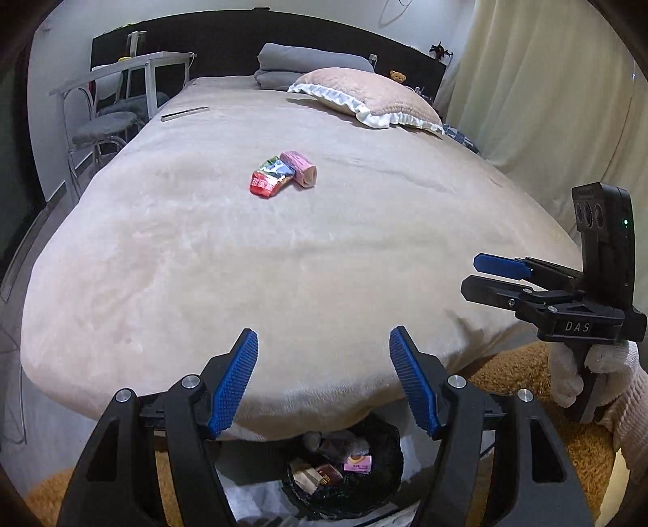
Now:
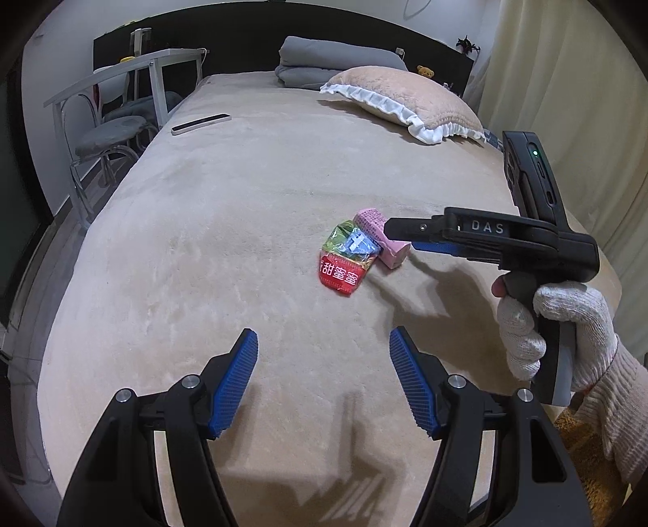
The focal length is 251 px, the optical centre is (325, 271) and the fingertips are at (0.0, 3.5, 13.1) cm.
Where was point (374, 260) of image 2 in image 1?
[290, 180]
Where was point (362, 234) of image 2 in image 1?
[282, 164]
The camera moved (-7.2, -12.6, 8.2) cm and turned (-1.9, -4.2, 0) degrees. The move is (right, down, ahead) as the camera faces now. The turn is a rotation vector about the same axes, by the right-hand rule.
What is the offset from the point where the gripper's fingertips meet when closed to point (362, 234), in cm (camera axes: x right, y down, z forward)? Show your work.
Same point in image 1: (282, 164)
Lens distortion: too large to triangulate
Depth by eye ≈ 24.6 cm
Right of the camera = (x − centre x) × depth / focal length = (362 − 325) × 24.6 / 251 = 3.6 cm
Down from the camera = (y − centre y) × depth / focal length = (234 − 271) × 24.6 / 251 = -3.6 cm
From the fingertips = (right, down, depth) − fingertips = (3.6, -3.6, 24.6) − (0.0, 3.5, 13.1) = (3.6, -7.1, 11.5) cm
Between the fingers? no
